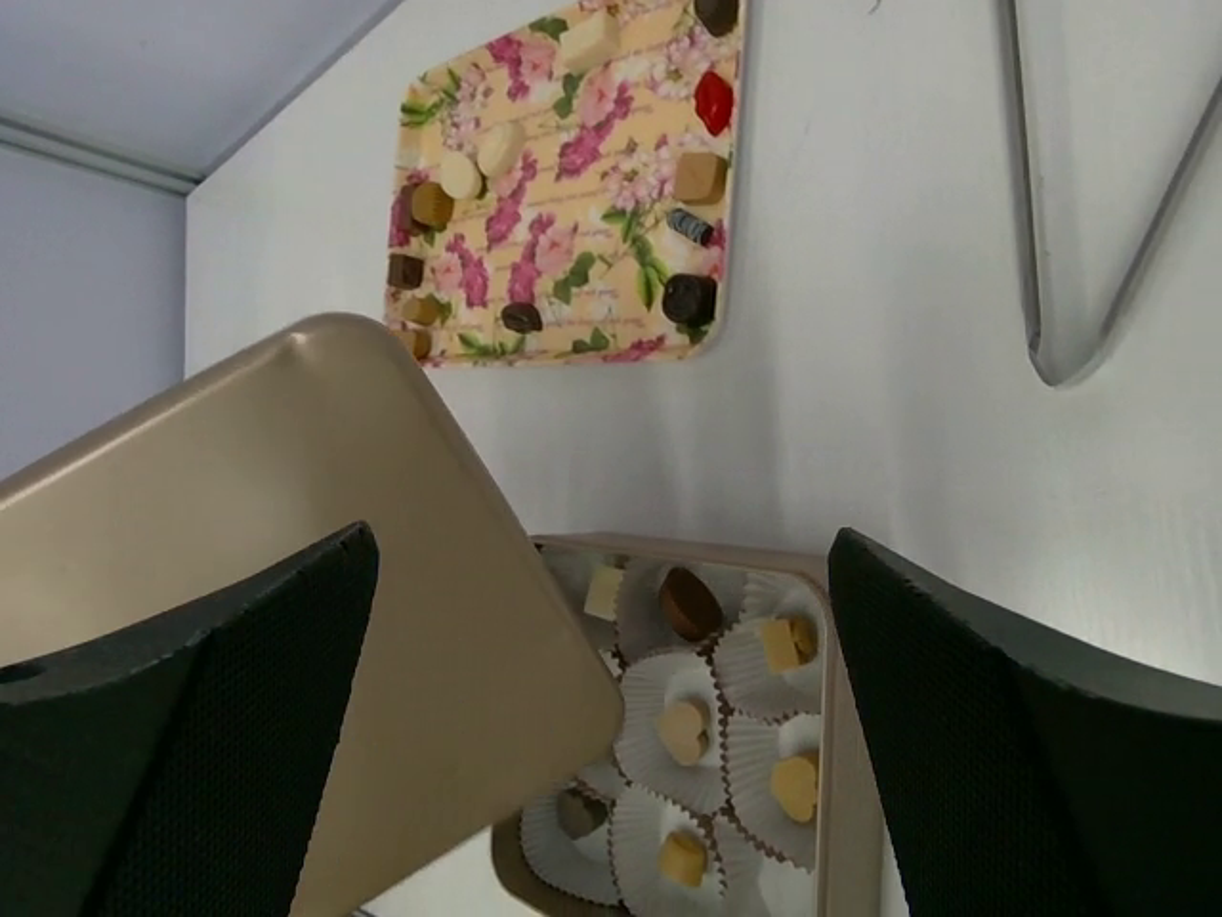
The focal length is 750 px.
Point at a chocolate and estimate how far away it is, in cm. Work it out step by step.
Location: (690, 297)
Endpoints: (662, 298), (714, 303)
Apparent size = √((714 - 662)² + (303 - 298)²) = 52 px
Real size ≈ 2.7 cm
Depth = focal length × real size / apparent size = 750 × 2.7 / 52 = 38.9 cm
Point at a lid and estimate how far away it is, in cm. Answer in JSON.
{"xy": [319, 430], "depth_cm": 20.6}
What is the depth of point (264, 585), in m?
0.110
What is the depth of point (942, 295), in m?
0.307
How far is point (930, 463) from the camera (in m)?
0.307
